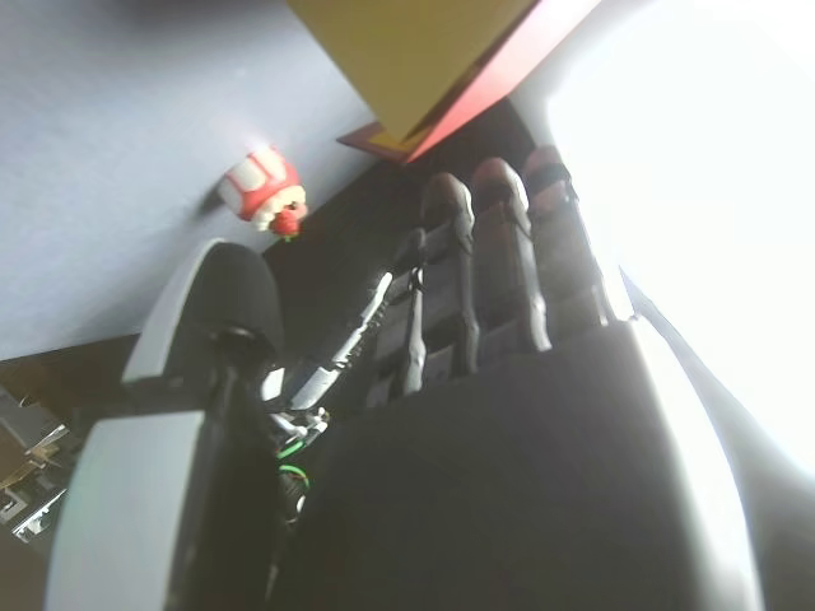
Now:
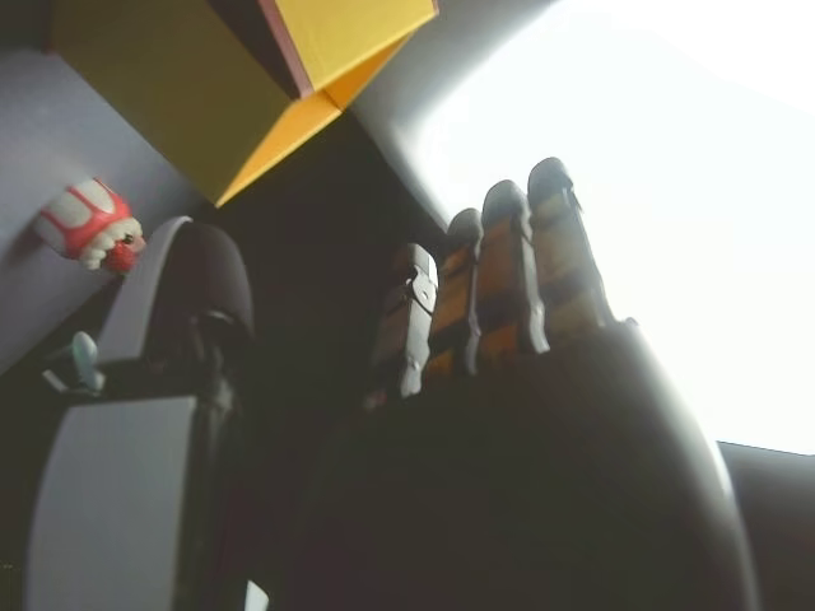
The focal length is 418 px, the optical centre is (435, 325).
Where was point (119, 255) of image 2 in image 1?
[284, 219]
